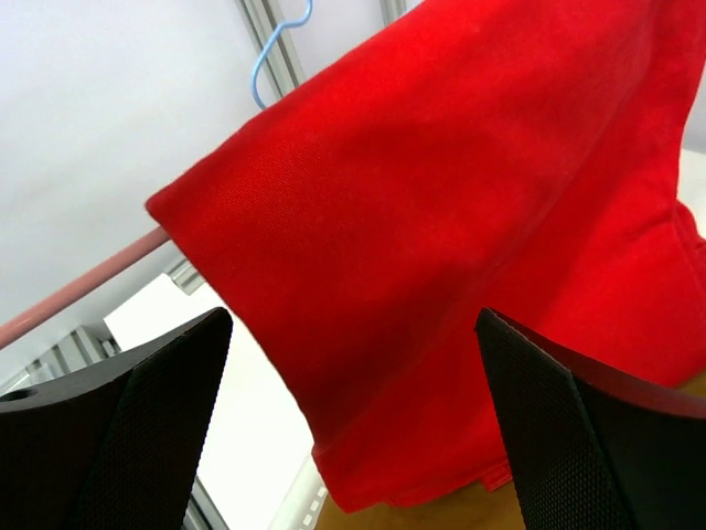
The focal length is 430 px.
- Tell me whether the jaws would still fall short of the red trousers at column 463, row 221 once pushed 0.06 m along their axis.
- no
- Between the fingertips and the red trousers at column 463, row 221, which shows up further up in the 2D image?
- the red trousers at column 463, row 221
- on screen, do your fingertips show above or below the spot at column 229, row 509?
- above
